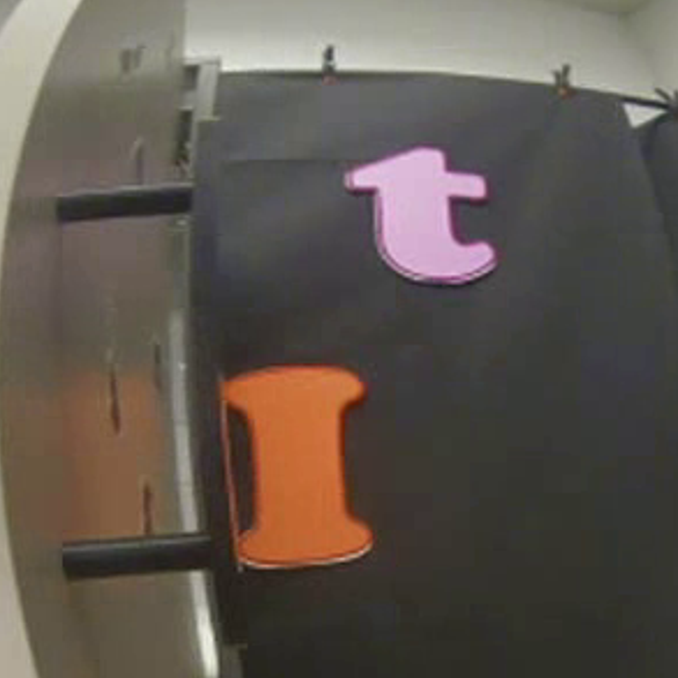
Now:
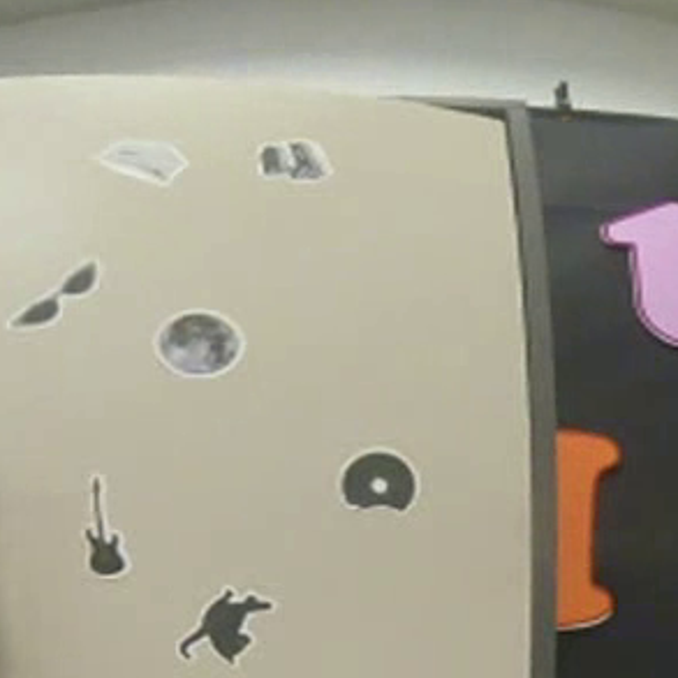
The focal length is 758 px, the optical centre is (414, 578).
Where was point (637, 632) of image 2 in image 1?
[393, 563]
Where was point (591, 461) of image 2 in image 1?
[333, 396]
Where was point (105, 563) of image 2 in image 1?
moved
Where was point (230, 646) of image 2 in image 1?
moved
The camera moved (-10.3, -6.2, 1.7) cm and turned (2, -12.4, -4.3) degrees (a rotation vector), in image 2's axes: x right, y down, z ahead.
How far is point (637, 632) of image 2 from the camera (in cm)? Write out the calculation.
In image 1: (393, 563)
Lens distortion: too large to triangulate
Depth by eye ~ 95.5 cm
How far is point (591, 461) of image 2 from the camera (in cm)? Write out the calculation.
In image 1: (333, 396)
Lens distortion: too large to triangulate
Depth by eye ~ 92.8 cm
